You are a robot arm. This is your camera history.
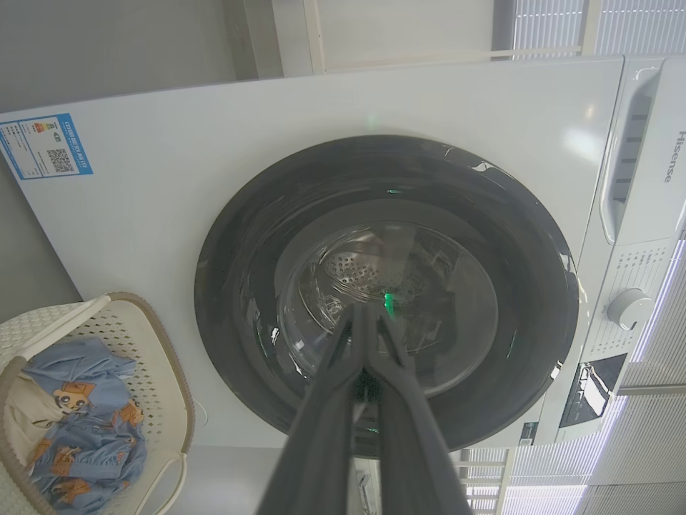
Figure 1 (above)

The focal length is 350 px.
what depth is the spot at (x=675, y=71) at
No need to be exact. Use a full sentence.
The spot at (x=675, y=71) appears at a camera distance of 0.31 metres.
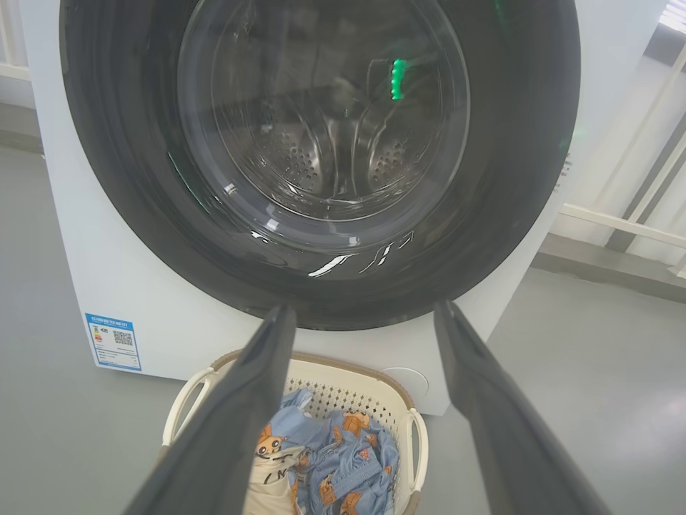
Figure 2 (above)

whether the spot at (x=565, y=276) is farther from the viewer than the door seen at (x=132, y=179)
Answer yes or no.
yes
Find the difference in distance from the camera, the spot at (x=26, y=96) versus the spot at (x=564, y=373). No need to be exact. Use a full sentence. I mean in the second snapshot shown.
The depth gap between the spot at (x=564, y=373) and the farther spot at (x=26, y=96) is 0.57 metres.
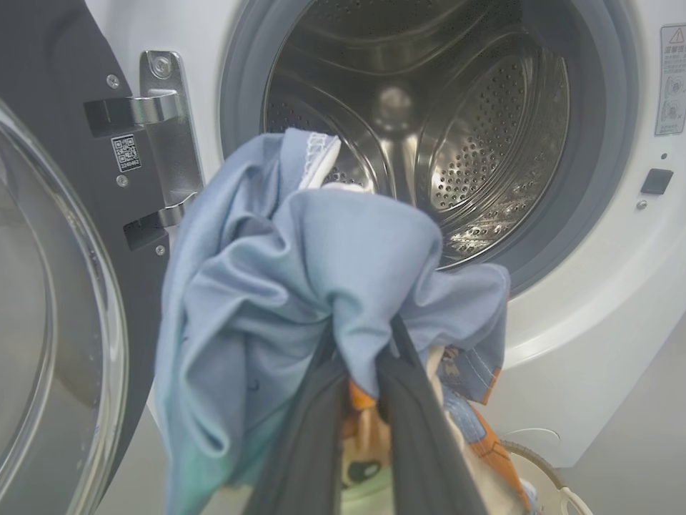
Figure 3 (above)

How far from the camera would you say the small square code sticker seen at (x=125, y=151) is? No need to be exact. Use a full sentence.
Seen from the camera, the small square code sticker seen at (x=125, y=151) lies at a depth of 0.23 metres.
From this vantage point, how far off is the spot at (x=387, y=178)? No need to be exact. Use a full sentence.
The scene depth at the spot at (x=387, y=178) is 0.65 metres.
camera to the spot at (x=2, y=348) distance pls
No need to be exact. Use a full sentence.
The z-distance from the camera to the spot at (x=2, y=348) is 0.19 metres.
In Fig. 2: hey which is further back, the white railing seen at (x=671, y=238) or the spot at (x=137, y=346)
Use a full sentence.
Of the white railing seen at (x=671, y=238) and the spot at (x=137, y=346), the more distant from the viewpoint is the white railing seen at (x=671, y=238).
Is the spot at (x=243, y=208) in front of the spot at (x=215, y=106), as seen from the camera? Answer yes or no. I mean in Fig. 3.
yes
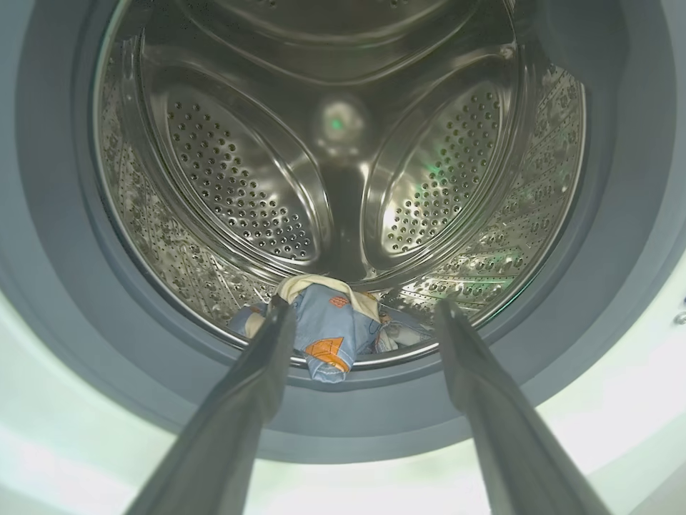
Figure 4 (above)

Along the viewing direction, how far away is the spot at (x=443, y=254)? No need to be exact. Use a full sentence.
The spot at (x=443, y=254) is at a depth of 0.55 metres.
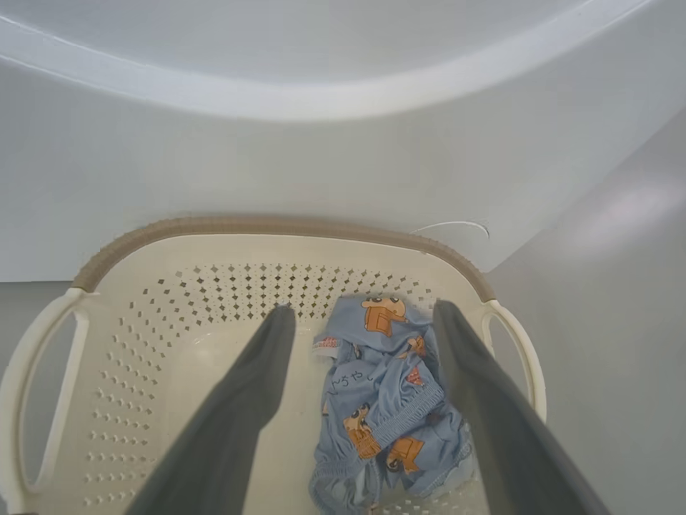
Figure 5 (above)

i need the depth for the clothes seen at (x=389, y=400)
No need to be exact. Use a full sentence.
Looking through the camera, the clothes seen at (x=389, y=400) are about 0.27 metres away.
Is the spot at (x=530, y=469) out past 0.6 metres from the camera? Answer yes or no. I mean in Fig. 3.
no
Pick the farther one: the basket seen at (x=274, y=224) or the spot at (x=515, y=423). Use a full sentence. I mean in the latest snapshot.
Of the basket seen at (x=274, y=224) and the spot at (x=515, y=423), the one sitting further away is the basket seen at (x=274, y=224).
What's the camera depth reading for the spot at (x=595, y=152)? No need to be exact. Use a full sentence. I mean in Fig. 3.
Looking through the camera, the spot at (x=595, y=152) is about 0.28 metres away.
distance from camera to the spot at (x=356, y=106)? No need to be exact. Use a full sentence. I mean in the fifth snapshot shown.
The z-distance from the camera to the spot at (x=356, y=106) is 0.20 metres.
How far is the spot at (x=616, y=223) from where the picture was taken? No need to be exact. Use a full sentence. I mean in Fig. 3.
The photo places the spot at (x=616, y=223) at a depth of 0.31 metres.
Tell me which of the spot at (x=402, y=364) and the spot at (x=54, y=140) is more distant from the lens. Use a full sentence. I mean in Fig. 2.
For the spot at (x=402, y=364) versus the spot at (x=54, y=140), the deeper object is the spot at (x=402, y=364).
